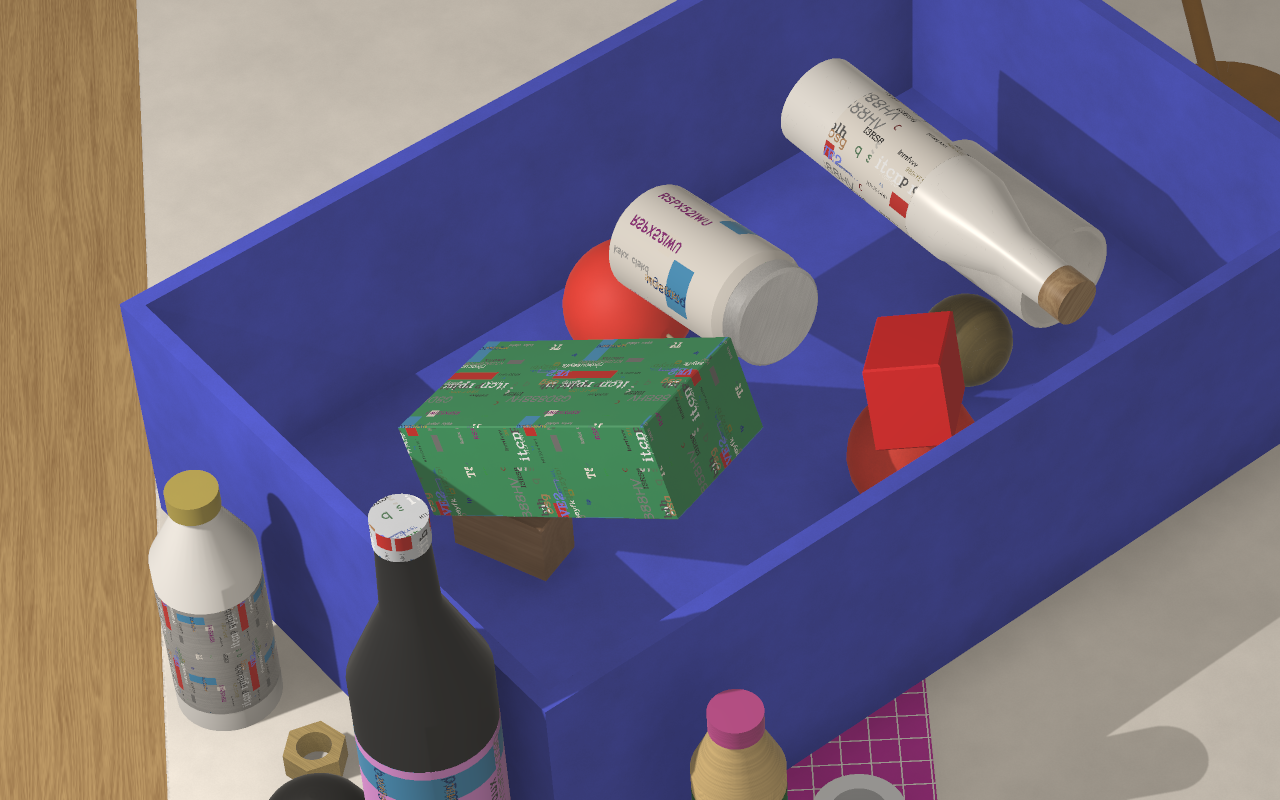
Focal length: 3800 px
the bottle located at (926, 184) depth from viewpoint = 224 cm
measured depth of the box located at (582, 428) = 209 cm
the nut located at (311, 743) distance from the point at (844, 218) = 53 cm
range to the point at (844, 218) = 243 cm
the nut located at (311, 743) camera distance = 214 cm
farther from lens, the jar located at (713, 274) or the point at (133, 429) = the point at (133, 429)
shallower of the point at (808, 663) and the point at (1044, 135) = the point at (808, 663)
